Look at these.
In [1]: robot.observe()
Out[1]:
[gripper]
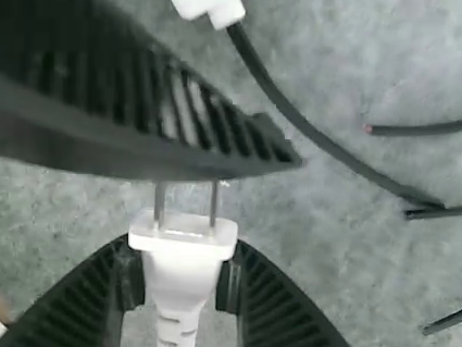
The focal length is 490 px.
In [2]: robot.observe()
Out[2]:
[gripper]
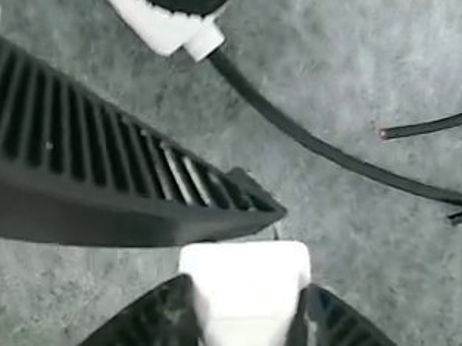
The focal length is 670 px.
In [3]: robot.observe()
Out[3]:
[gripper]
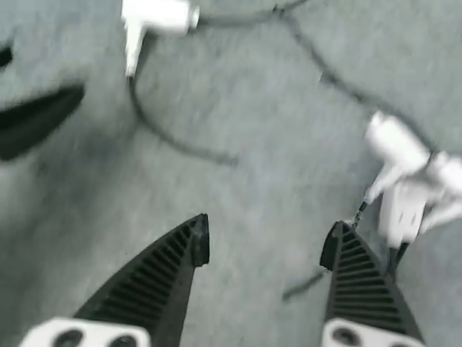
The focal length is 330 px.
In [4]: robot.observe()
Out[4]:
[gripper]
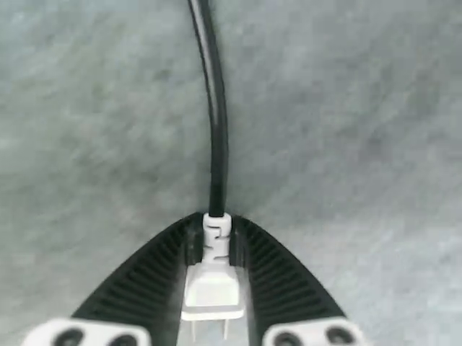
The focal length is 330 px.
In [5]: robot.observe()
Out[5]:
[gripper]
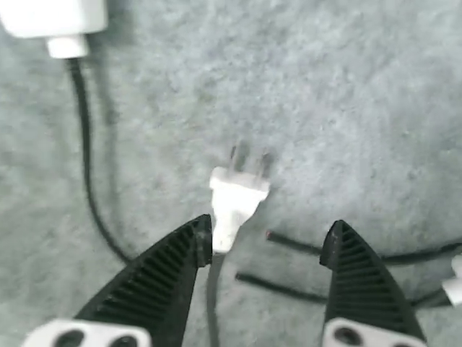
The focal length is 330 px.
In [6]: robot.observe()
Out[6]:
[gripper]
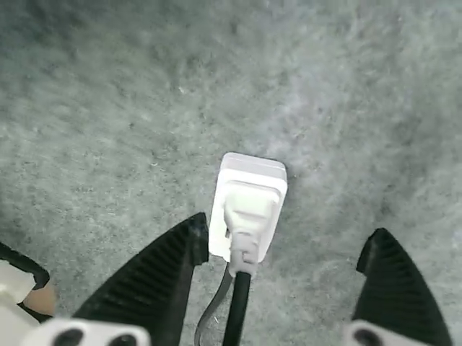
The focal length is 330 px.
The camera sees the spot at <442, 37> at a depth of 133 millimetres.
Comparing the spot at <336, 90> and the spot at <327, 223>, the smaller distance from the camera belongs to the spot at <336, 90>.
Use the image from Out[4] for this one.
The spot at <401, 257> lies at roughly 140 millimetres from the camera.
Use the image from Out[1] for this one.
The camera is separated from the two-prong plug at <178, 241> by 122 millimetres.
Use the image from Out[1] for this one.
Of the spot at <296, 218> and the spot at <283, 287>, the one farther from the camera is the spot at <296, 218>.
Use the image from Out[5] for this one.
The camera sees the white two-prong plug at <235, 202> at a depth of 155 millimetres.
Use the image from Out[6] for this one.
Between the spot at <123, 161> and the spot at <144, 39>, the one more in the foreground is the spot at <144, 39>.
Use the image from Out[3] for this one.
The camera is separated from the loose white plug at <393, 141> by 266 millimetres.
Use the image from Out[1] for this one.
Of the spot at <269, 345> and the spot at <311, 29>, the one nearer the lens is the spot at <269, 345>.
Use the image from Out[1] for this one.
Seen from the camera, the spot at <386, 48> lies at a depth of 202 millimetres.
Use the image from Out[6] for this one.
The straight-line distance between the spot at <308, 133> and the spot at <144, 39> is 83 millimetres.
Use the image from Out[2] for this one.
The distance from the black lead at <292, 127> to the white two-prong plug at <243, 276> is 124 millimetres.
